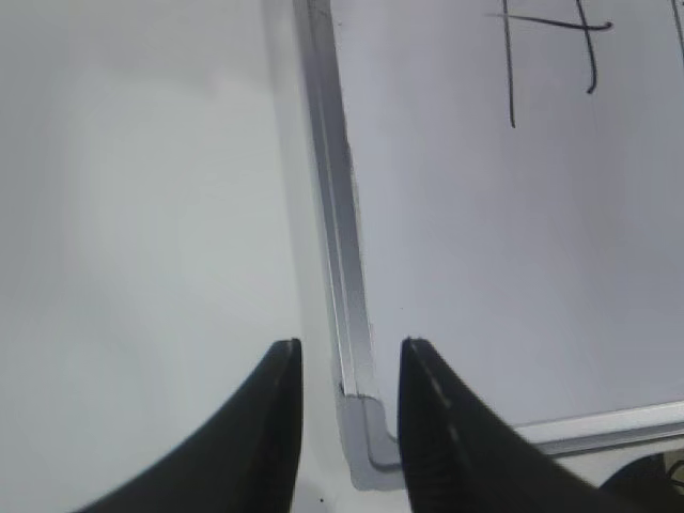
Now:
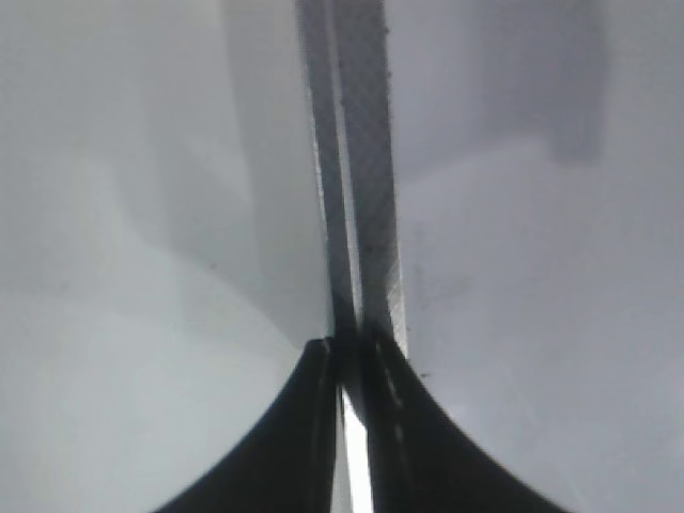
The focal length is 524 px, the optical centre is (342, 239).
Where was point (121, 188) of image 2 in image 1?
out of view
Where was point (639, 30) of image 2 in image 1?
out of view
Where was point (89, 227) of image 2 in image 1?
out of view
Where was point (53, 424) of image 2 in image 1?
[152, 61]
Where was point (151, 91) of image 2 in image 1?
out of view
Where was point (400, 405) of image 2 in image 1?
on the gripper
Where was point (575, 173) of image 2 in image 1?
out of view
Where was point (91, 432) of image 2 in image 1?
[171, 66]
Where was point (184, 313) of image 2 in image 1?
[223, 0]
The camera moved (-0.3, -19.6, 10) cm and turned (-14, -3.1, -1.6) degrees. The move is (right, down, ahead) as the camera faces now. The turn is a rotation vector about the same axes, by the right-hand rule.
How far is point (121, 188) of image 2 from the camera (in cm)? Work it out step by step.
In image 1: out of view, so can't triangulate
Depth by eye: about 11.8 cm
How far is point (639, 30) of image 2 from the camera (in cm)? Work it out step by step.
In image 1: out of view, so can't triangulate
Depth by eye: about 11.1 cm
